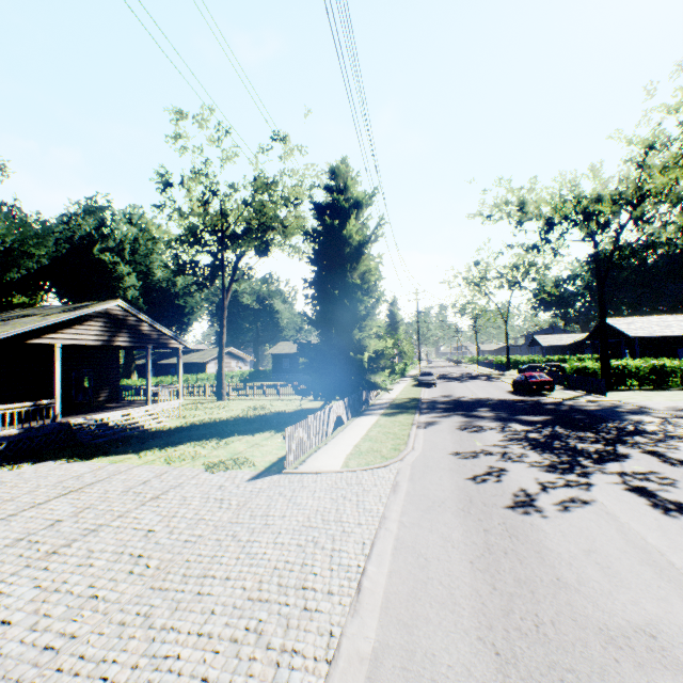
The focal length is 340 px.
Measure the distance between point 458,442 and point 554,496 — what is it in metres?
5.30

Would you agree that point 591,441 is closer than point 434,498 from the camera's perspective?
No

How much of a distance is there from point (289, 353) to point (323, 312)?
3680 centimetres

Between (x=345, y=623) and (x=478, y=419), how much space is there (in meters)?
14.9

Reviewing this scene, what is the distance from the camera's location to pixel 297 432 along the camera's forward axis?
448 inches

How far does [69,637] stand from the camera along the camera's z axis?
14.3ft

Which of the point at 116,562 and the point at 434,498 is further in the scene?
the point at 434,498

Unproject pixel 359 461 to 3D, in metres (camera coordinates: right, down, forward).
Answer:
(0.56, 3.83, 10.91)

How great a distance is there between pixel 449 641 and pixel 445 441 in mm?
9871

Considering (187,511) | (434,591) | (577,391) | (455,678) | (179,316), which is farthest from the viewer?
(179,316)

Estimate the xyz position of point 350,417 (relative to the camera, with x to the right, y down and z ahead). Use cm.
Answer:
(50, 419, 1875)

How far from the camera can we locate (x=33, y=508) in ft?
27.5

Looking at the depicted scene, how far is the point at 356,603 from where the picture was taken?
15.5 feet

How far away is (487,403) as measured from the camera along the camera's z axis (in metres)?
22.8

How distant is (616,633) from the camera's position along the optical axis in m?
4.11

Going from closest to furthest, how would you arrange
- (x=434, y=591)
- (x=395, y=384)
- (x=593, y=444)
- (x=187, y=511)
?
(x=434, y=591) → (x=187, y=511) → (x=593, y=444) → (x=395, y=384)

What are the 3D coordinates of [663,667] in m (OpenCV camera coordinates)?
(3.44, 3.48, 3.65)

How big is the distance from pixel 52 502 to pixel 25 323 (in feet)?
28.2

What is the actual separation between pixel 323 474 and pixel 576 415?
48.6ft

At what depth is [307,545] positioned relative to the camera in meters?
6.14

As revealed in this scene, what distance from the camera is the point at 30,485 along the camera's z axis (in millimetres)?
10086

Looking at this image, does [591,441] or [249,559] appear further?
[591,441]

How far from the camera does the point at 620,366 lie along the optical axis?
28766mm
